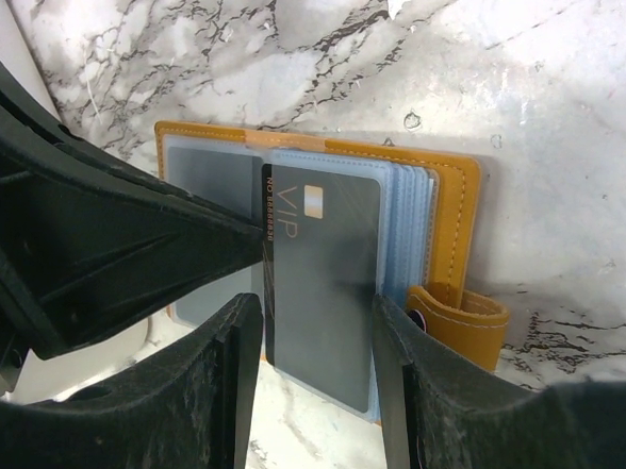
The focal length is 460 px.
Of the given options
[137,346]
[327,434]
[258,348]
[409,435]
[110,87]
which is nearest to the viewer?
[409,435]

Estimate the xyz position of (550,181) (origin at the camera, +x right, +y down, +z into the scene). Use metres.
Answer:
(0.068, -0.015, 0.129)

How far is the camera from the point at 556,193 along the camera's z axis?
12.9 centimetres

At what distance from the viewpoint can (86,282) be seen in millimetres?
159

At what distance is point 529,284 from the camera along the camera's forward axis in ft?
0.46

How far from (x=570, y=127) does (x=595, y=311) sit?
0.05 meters

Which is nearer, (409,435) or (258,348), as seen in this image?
(409,435)

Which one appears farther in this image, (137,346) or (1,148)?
(137,346)

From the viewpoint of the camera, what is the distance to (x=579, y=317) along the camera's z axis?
13.2 cm

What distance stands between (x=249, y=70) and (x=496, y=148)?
10.5 cm

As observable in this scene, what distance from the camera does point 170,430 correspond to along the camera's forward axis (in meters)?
0.07

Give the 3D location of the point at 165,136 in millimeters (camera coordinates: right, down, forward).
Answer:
(-68, -45, 216)

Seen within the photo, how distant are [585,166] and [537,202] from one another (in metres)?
0.02

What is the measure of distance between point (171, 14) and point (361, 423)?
0.655ft

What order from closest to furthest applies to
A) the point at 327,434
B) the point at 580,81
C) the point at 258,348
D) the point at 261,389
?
the point at 580,81, the point at 258,348, the point at 327,434, the point at 261,389

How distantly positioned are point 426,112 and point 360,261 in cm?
5.3

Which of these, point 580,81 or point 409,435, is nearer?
point 409,435

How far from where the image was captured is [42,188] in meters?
0.14

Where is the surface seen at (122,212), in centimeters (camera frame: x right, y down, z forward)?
(-6.2, -0.7, 15.3)

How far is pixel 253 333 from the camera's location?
0.449 ft

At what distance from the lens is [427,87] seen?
0.15 metres

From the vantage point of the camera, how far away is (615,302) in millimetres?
125

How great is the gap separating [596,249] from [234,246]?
11.7cm
